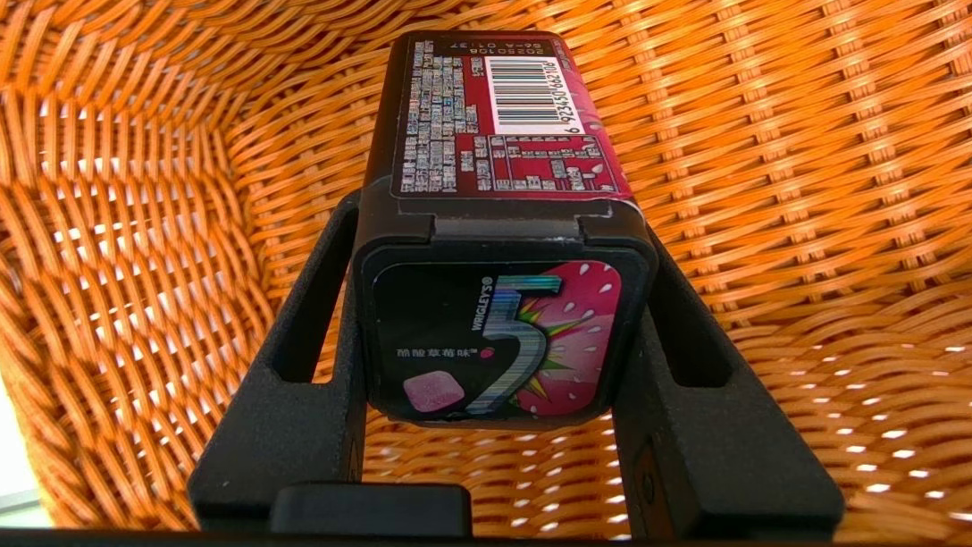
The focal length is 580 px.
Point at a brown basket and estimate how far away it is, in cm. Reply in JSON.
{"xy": [159, 38], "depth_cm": 17.5}
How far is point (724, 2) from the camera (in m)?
0.159
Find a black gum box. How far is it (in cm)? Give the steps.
Pixel: (505, 262)
Edges: (358, 227), (648, 231)
Span in pixels = √((648 − 358)² + (231 − 227)²) = 290 px
Actual span ≈ 3.8 cm
Depth = focal length × actual span / span in pixels = 580 × 3.8 / 290 = 7.6 cm
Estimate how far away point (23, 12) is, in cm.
15.2
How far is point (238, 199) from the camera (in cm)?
21.4
